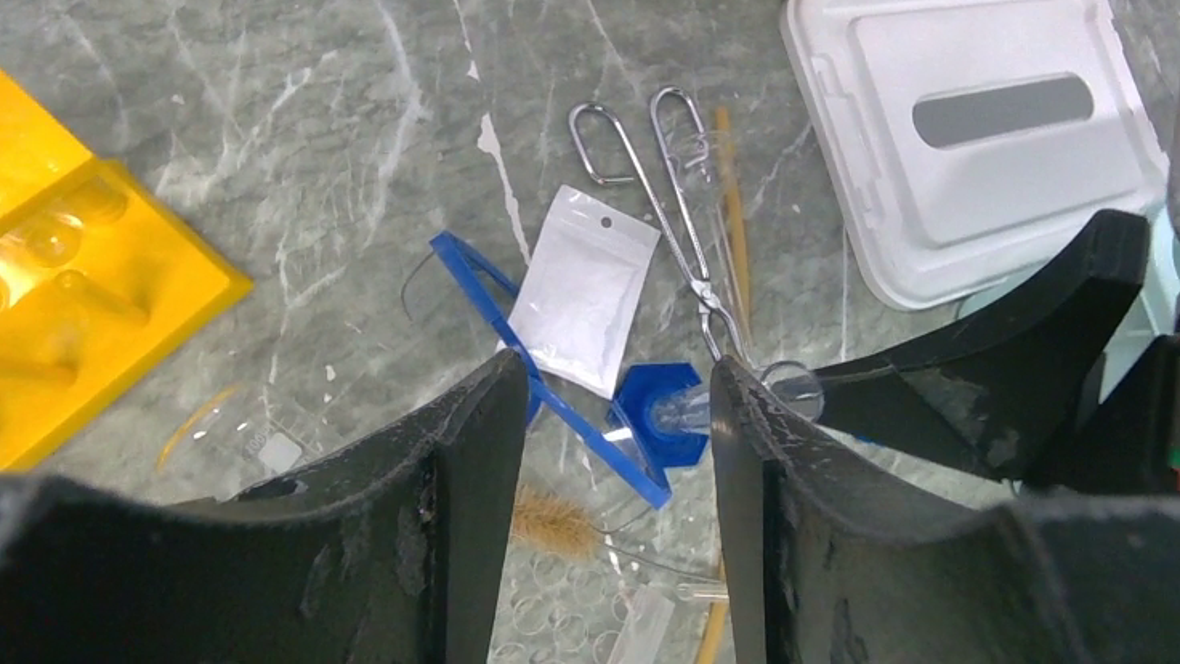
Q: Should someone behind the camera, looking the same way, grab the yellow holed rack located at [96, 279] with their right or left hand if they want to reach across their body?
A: right
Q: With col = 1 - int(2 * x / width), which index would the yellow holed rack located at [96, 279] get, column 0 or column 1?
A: column 1
